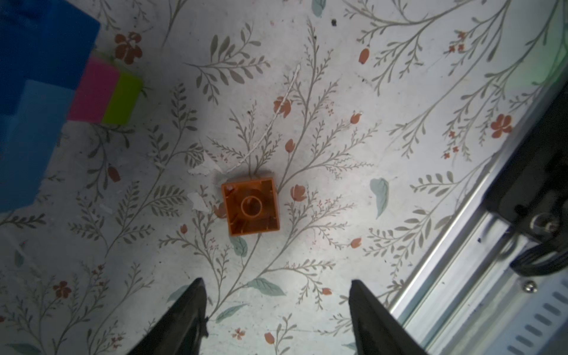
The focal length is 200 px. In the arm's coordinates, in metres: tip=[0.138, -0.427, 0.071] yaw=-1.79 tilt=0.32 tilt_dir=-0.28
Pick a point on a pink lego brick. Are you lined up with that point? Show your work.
Pink lego brick: pixel (101, 75)
Spot straight below the gripper: (282, 237)
Error right in the picture: about -0.095 m
Error up in the picture: about 0.098 m
Picture right, in the arm's axes = (cos(yaw), sin(yaw)) = (cos(-1.79), sin(-1.79)) = (-0.217, -0.976)
Picture up, in the arm's axes = (-sin(yaw), cos(yaw)) = (0.976, -0.217)
Move = error right * picture right + error up * picture up = -0.095 * (-0.217, -0.976) + 0.098 * (0.976, -0.217) = (0.116, 0.071) m
Goal = tip + move = (0.138, -0.427) + (0.116, 0.071) = (0.254, -0.356) m
Length of the move = sqrt(0.116^2 + 0.071^2) = 0.136 m
Lined up (within 0.02 m)? 0.136 >= 0.02, so no
